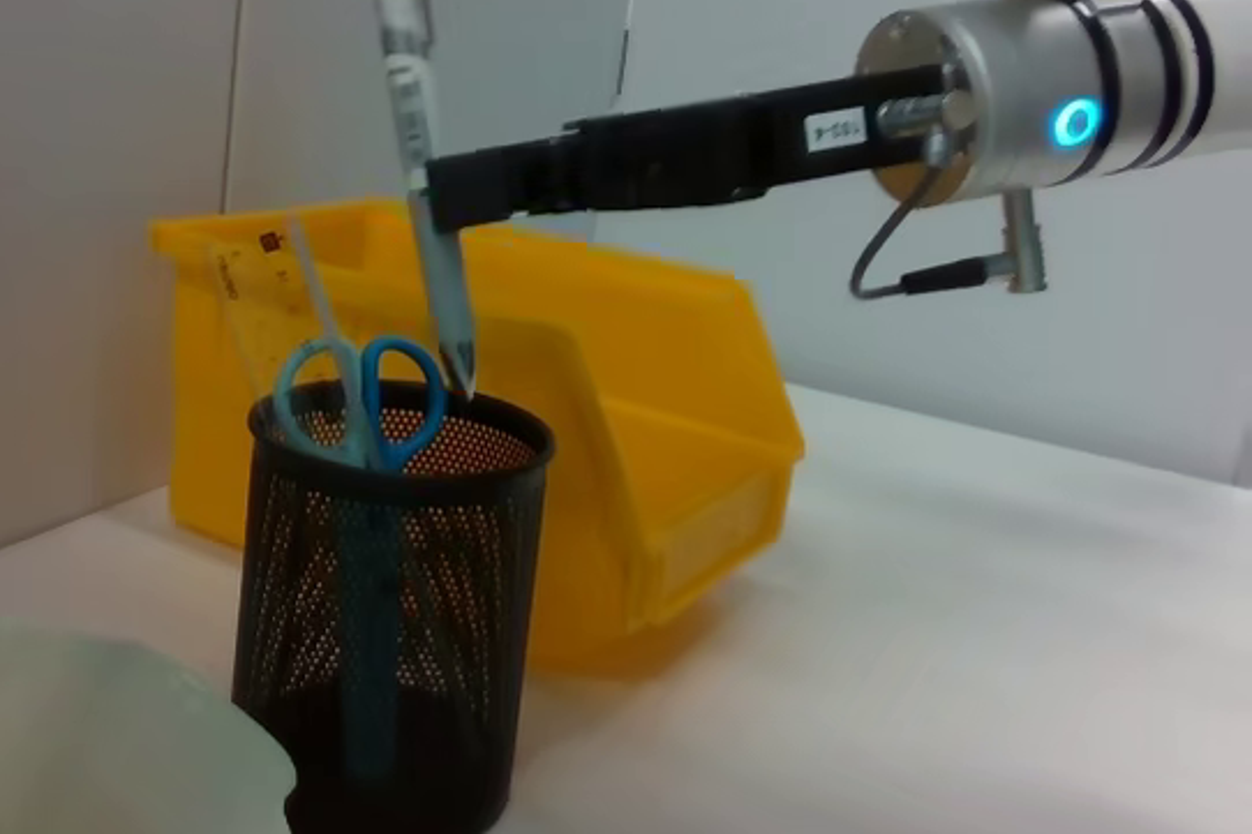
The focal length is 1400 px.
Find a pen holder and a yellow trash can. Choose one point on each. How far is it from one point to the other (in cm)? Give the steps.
Pen holder: pixel (386, 585), depth ≈ 35.0 cm
Yellow trash can: pixel (643, 359), depth ≈ 56.6 cm
Gap in the image plane ≈ 9.7 cm
Depth gap = 56.6 - 35.0 = 21.6 cm
Straight-line distance = √(gap in the image plane² + depth gap²) = √(9.7² + 21.6²) = 23.7 cm
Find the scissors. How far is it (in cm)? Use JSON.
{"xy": [366, 447], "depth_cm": 36.2}
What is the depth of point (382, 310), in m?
0.474
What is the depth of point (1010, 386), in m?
0.837
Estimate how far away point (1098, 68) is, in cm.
34.0
